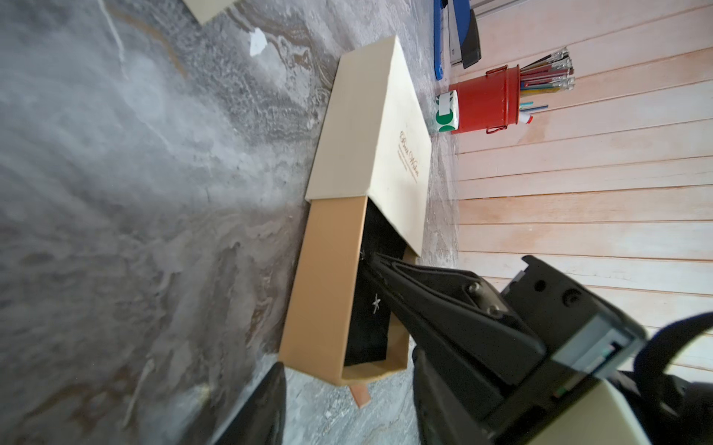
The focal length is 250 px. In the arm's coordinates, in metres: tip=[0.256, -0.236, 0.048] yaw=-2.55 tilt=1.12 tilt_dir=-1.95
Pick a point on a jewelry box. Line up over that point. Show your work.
Jewelry box: pixel (386, 127)
Going straight down, the gripper lands at: (285, 350)
Offset right in the picture: about 0.024 m
Offset up in the picture: about 0.097 m
Picture right, in the arm's axes = (cos(yaw), sin(yaw)) = (cos(-2.55), sin(-2.55)) = (-0.830, -0.558)
Picture up, in the arm's axes = (-sin(yaw), cos(yaw)) = (0.558, -0.830)
Move = offset right * picture right + offset up * picture up = 0.024 * (-0.830, -0.558) + 0.097 * (0.558, -0.830) = (0.034, -0.094) m
New position = tip + move = (0.256, -0.236) + (0.034, -0.094) = (0.290, -0.330) m
Length of the move = sqrt(0.034^2 + (-0.094)^2) = 0.100 m
Already lined up (within 0.02 m)? 0.100 >= 0.02, so no
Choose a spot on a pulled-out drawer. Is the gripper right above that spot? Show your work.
Pulled-out drawer: pixel (328, 277)
Going straight down, the gripper lands at: (285, 350)
Offset right in the picture: about 0.001 m
Offset up in the picture: about 0.032 m
Picture right, in the arm's axes = (cos(yaw), sin(yaw)) = (cos(-2.55), sin(-2.55)) = (-0.830, -0.558)
Picture up, in the arm's axes = (-sin(yaw), cos(yaw)) = (0.558, -0.830)
Move = offset right * picture right + offset up * picture up = 0.001 * (-0.830, -0.558) + 0.032 * (0.558, -0.830) = (0.017, -0.027) m
New position = tip + move = (0.256, -0.236) + (0.017, -0.027) = (0.273, -0.263) m
Length of the move = sqrt(0.017^2 + (-0.027)^2) = 0.032 m
Lined up (within 0.02 m)? 0.032 >= 0.02, so no
